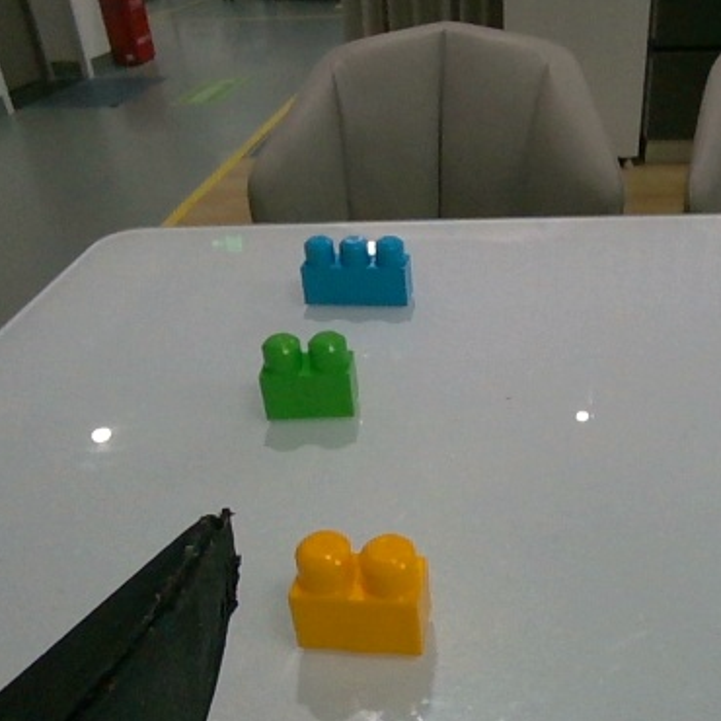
Along the camera's viewing axis, the yellow block at <359, 593> is 37 cm out.
The real width of the yellow block at <359, 593> is roughly 7 cm.
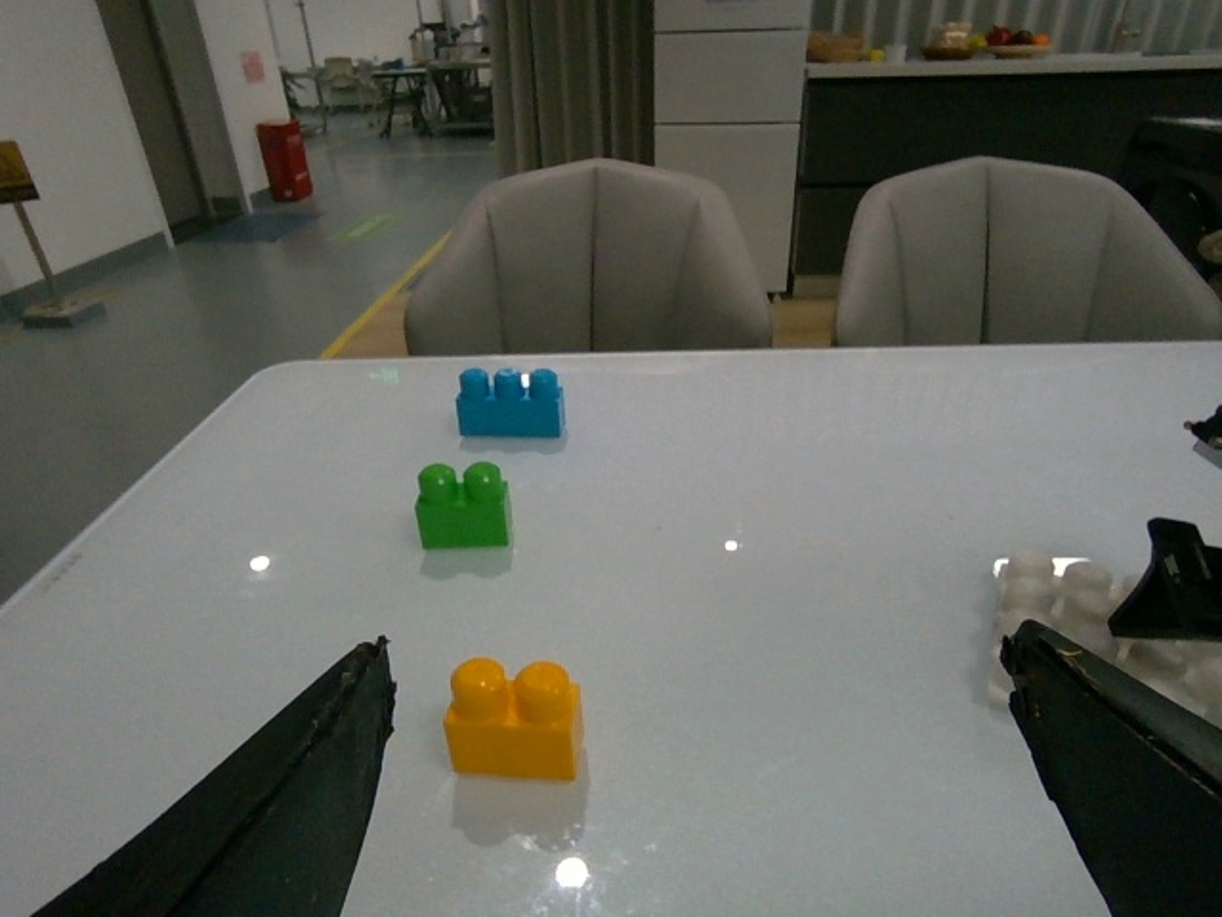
Along the camera's viewing axis, the yellow block at <510, 719> is 37 cm out.
